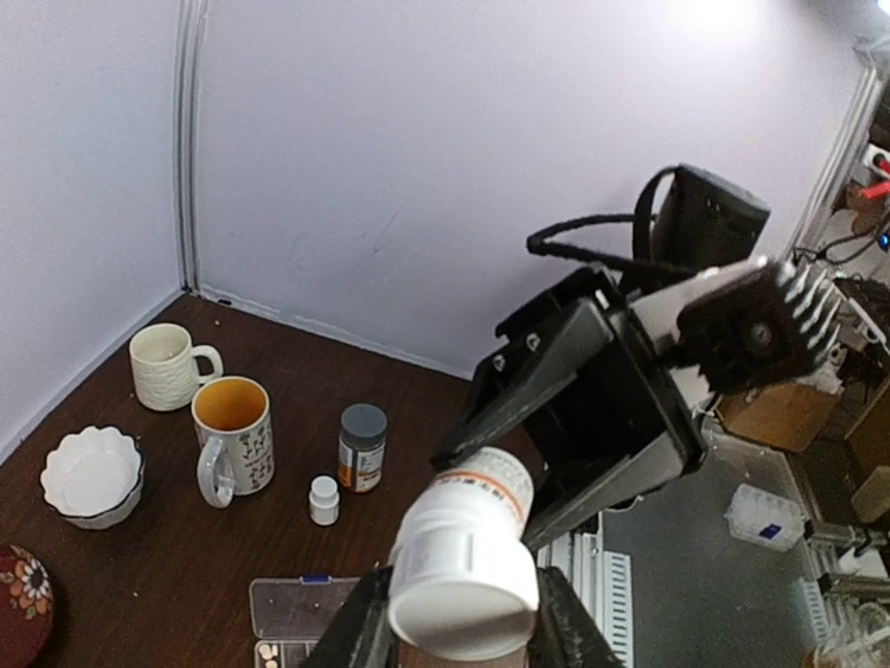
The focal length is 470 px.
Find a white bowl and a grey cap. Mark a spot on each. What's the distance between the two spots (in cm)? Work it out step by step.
White bowl: at (91, 479), depth ≈ 43.9 cm
Grey cap: at (363, 420), depth ≈ 50.6 cm
Offset across the image ≈ 35.5 cm
Depth offset = 50.6 − 43.9 = 6.7 cm
Total distance = √(offset across the image² + depth offset²) = √(35.5² + 6.7²) = 36.1 cm
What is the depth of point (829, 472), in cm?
202.0
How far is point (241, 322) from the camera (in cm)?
76.5
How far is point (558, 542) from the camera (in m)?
0.556
